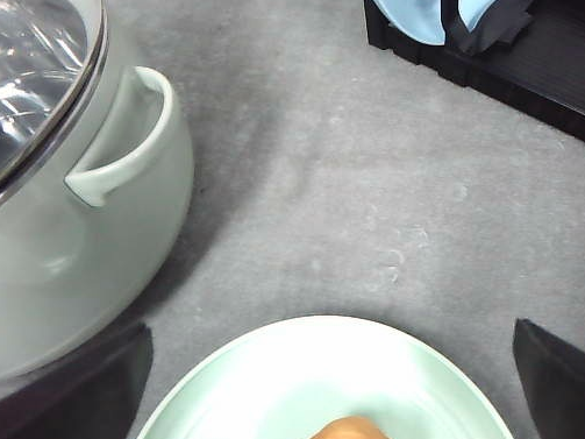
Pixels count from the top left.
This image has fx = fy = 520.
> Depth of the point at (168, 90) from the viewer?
Roughly 26 centimeters.
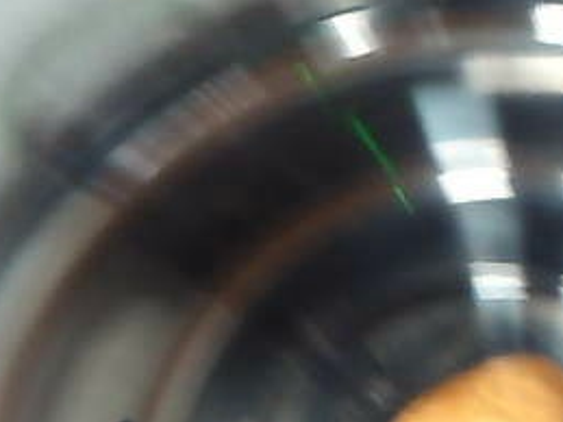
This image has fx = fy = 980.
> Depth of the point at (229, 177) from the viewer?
Roughly 25 centimeters.
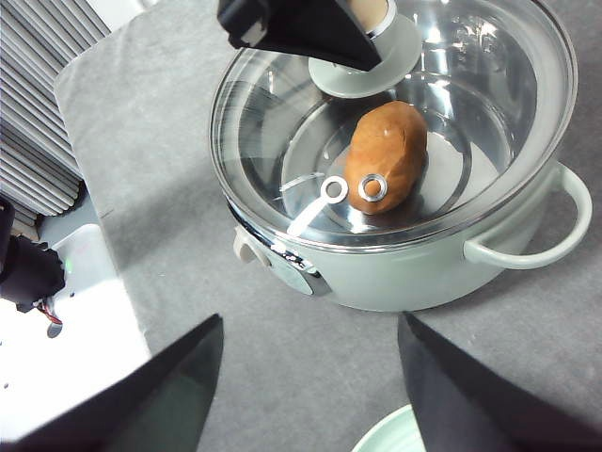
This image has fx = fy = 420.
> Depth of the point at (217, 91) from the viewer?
Roughly 33 centimeters.
